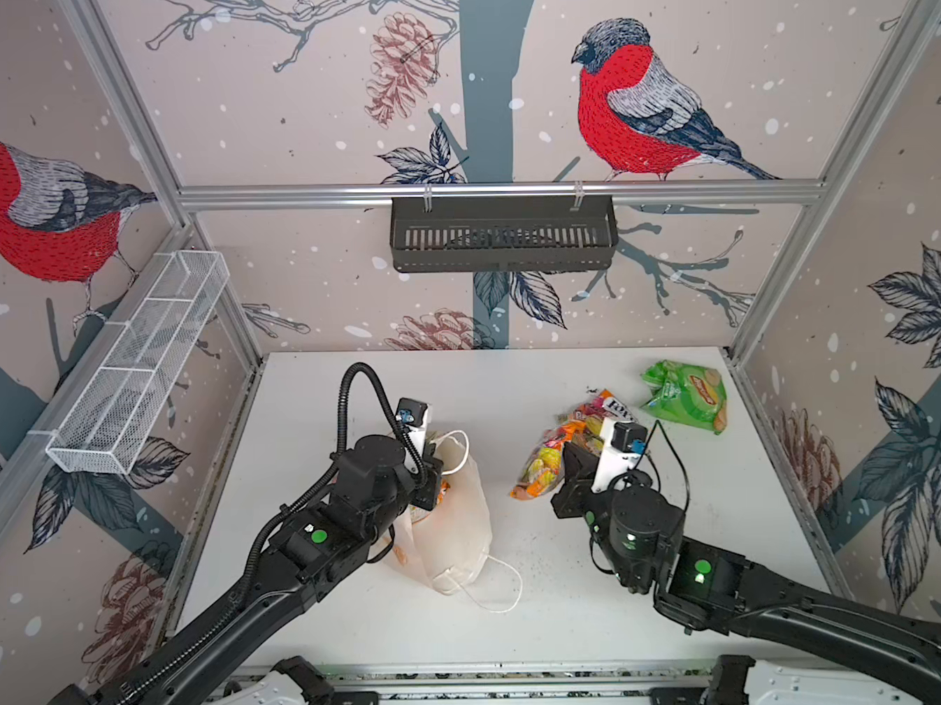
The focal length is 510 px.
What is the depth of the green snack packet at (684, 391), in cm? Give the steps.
Actual size ≈ 18.1 cm
Edges: (642, 377), (726, 405)
Size in the image = √((726 − 642)² + (405 − 377)²) = 89 px
Depth = focal length × actual size / size in the image = 510 × 18.1 / 89 = 103.7 cm
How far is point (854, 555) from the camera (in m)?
0.901
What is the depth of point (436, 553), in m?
0.866
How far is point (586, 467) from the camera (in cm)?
63.1
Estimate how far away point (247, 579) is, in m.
0.479
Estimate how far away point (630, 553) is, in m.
0.525
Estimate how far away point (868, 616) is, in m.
0.465
